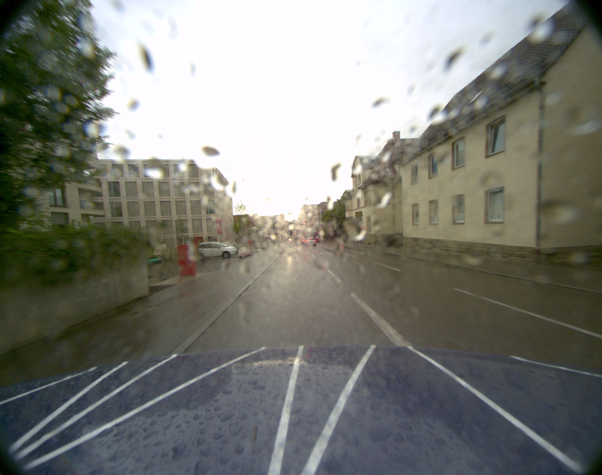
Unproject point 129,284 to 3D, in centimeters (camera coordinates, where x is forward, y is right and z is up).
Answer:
(525, -430, -112)

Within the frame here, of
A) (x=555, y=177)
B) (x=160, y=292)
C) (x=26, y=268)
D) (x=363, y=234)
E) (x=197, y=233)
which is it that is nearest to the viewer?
(x=26, y=268)

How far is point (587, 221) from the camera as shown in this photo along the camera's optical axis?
781cm

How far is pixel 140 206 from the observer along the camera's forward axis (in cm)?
4075

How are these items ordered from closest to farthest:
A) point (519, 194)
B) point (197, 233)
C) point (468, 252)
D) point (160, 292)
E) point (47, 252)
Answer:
point (47, 252) < point (160, 292) < point (519, 194) < point (468, 252) < point (197, 233)

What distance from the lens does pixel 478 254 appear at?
419 inches

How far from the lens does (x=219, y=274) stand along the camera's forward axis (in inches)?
397

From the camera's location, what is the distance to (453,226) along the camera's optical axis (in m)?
12.3

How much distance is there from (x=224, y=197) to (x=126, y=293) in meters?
42.6

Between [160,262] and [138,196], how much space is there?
41089mm

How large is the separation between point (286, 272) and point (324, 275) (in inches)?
82.9

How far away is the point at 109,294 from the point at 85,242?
4.28 feet

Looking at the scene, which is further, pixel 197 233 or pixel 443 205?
pixel 197 233

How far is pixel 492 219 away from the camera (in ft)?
32.8

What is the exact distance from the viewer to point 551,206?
25.4 ft

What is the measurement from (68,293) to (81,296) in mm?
258

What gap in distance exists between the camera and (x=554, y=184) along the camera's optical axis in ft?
25.1

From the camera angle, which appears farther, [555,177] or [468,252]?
[468,252]

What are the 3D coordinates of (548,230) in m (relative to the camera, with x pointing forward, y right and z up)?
(7.78, 9.07, 0.34)

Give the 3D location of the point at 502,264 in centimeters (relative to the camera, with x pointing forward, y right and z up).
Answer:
(895, 850, -104)

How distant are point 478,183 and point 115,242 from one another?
14.6 meters

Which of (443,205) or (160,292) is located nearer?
(160,292)

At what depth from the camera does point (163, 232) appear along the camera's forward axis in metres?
42.1
